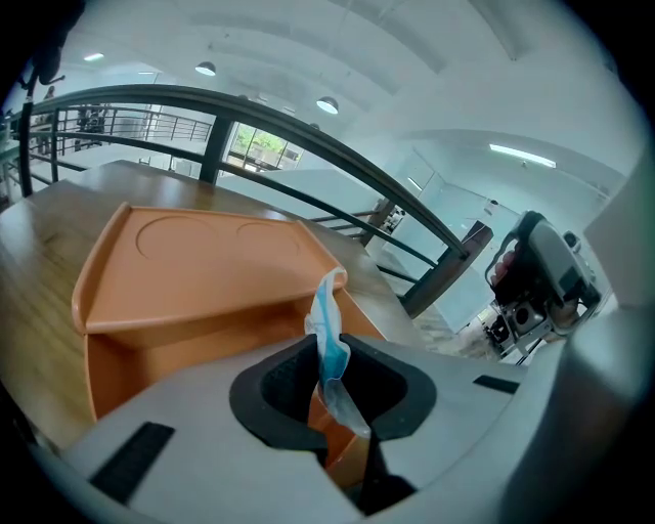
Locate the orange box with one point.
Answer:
(193,270)

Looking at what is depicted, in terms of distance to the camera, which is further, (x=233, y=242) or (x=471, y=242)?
(x=471, y=242)

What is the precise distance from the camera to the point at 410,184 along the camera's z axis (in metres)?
3.819

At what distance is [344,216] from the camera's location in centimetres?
67.4

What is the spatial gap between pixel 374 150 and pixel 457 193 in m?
2.613

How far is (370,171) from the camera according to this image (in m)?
0.531

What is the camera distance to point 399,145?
316.2cm

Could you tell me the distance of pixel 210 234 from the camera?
0.478 ft

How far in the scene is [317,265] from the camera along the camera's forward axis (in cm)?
20.4

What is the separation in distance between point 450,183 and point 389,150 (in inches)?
84.29

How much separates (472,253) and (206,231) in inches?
64.11

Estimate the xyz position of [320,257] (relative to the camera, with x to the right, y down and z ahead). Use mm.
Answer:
(-11, -7, 214)

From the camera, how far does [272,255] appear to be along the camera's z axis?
17.5cm

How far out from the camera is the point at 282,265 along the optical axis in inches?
6.73

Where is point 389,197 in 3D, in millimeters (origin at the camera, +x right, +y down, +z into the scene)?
(266, -288, 624)

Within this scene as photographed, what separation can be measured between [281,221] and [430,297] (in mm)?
1330

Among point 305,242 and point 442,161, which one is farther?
point 442,161

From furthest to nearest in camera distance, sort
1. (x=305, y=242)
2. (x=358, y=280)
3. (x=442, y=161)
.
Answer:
(x=442, y=161) → (x=358, y=280) → (x=305, y=242)
